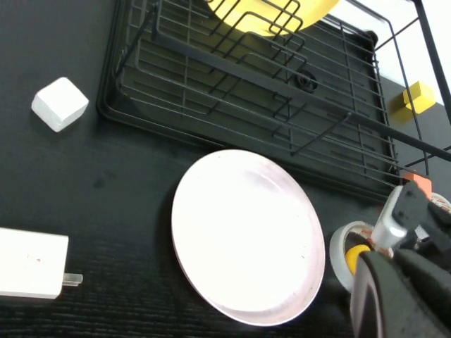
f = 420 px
Between the rack and the plate near <248, 239>, the greater distance from the camera belongs to the rack.
Of the white charger near <32, 256> and the white cube, the lower depth value goes to the white charger.
The true width of the white cube is 4.6 cm.
